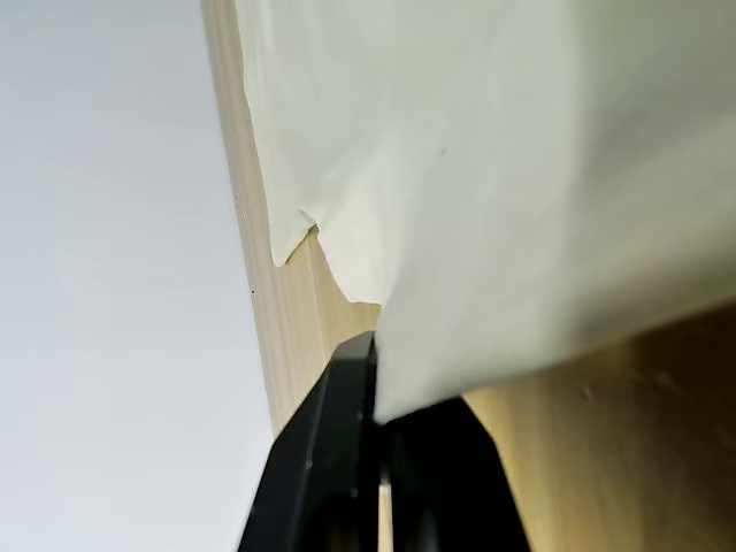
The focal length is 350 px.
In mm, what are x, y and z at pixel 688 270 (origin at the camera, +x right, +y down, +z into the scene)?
(60, -5, 67)

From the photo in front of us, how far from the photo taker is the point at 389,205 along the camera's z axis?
139 mm

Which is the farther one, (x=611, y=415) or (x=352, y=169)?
(x=352, y=169)

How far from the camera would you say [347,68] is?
154 mm

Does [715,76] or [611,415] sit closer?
[715,76]

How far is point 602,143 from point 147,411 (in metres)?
0.63

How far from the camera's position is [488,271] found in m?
0.10

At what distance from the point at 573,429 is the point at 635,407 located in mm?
15

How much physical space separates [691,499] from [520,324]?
0.174 feet

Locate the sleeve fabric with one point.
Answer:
(483,207)

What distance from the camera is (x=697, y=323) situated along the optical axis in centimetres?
6.5

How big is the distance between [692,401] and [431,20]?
0.398 ft

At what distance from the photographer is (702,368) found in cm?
6.5

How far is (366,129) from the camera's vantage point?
0.15 metres

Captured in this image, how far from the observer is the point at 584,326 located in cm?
8.4

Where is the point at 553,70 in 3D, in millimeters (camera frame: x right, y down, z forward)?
(41, -51, 79)

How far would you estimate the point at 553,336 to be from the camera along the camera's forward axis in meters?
0.09
